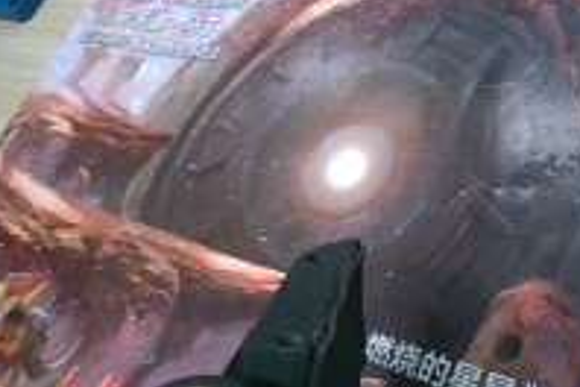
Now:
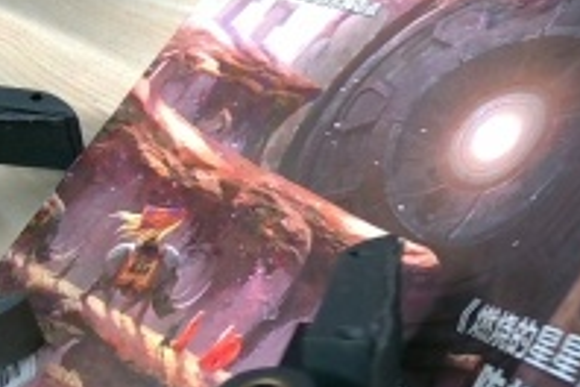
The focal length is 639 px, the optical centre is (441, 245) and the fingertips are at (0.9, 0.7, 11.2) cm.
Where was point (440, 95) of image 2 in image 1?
[286, 128]
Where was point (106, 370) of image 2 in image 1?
out of view
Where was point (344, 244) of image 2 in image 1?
[213, 279]
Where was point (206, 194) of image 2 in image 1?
[69, 253]
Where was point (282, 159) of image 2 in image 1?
[141, 207]
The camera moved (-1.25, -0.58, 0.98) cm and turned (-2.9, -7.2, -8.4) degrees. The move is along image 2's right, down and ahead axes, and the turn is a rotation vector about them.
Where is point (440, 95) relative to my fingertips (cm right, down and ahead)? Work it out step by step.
In image 1: (286, 128)
Lens distortion: small
With the camera's turn undone = (286, 128) rotated by (2.9, 7.2, 8.4) degrees = (388, 82)
Disparity in x = 388 - 440 = -52 px
Pixels from centre = 388 - 441 = -53 px
Depth = (focal length * move right - pixels from centre * move ahead) / disparity = (639 * (-1.25) - (-53) * 0.98) / (-52) = (-798.75 - (-51.94)) / (-52) = -746.81 / (-52) = 14.4 cm
Right of the camera = (x - centre x) * depth / focal length = (440 - 441) * 14.4 / 639 = 0.0 cm
Down from the camera = (y - centre y) * depth / focal length = (95 - 245) * 14.4 / 639 = -3.4 cm
From the fingertips = (right, down, depth) - fingertips = (0.0, -3.4, 14.4) - (0.9, 0.7, 11.2) = (-0.9, -4.1, 3.2) cm
Between the fingers? no
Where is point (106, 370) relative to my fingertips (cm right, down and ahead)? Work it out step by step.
In image 1: out of view, so can't triangulate
Depth by eye ~ 14.4 cm
Right of the camera = (x - centre x) * depth / focal length = (106 - 441) * 14.4 / 639 = -7.5 cm
Down from the camera = (y - centre y) * depth / focal length = (370 - 245) * 14.4 / 639 = 2.8 cm
From the fingertips = (right, down, depth) - fingertips = (-7.5, 2.8, 14.4) - (0.9, 0.7, 11.2) = (-8.4, 2.1, 3.2) cm
Between the fingers? no
